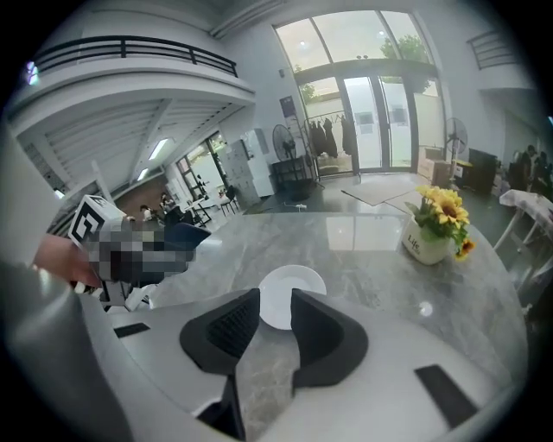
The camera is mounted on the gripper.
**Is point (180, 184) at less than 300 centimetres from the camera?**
No.

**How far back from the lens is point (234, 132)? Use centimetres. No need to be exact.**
Around 302 centimetres.

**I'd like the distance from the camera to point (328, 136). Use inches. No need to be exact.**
Depth: 93 inches.

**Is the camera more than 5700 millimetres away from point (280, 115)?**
No.

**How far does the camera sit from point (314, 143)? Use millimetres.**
About 2528 millimetres from the camera.

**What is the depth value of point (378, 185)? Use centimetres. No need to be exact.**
About 219 centimetres from the camera.

